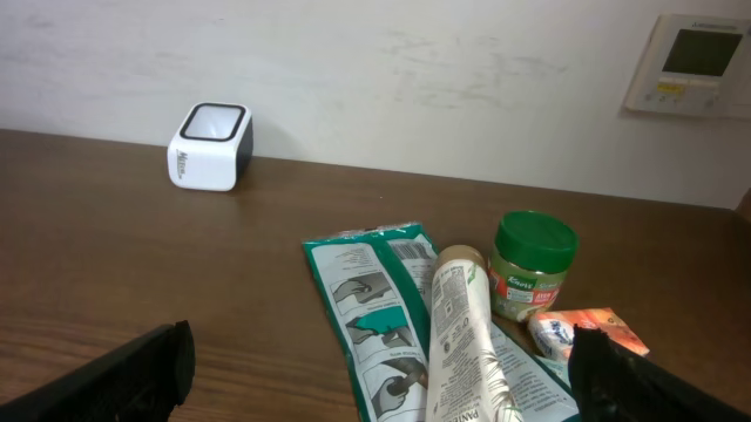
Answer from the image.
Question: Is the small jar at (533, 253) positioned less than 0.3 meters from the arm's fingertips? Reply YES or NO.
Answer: YES

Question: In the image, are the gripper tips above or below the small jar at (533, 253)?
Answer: below

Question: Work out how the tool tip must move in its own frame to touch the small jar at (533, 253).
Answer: 0.129 meters to the right / 0.089 meters down / 0.194 meters forward

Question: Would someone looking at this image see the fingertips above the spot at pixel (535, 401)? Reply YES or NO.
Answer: YES

